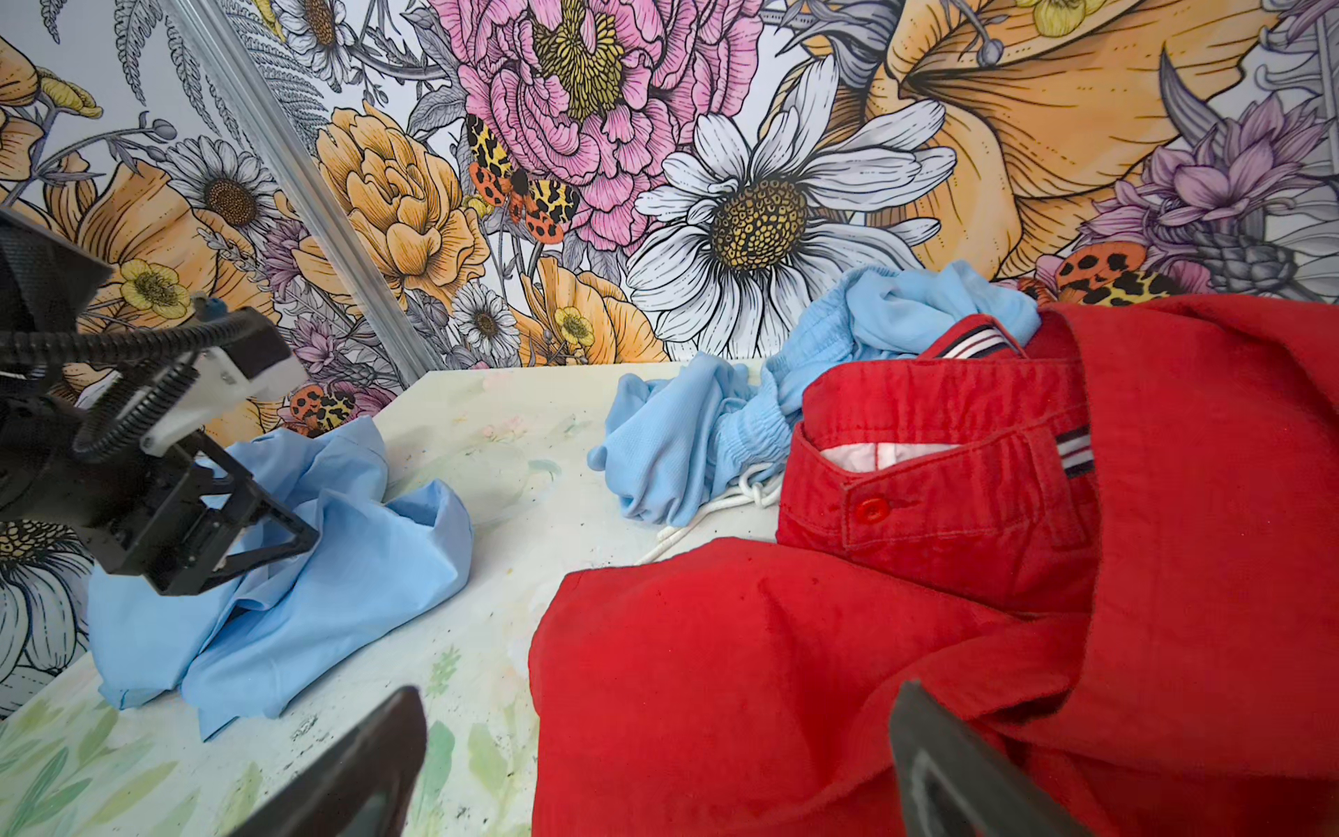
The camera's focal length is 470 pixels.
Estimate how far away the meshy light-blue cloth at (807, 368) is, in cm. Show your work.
Physical size ≈ 32.9 cm
Edges: (604, 477), (980, 276)
Size in pixels = √((980 - 604)² + (477 - 276)²) = 426 px
Distance = focal length × physical size / size in pixels = 470 × 32.9 / 426 = 36.3 cm
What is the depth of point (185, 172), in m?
0.576
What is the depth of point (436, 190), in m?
0.616
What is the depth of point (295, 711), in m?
0.352
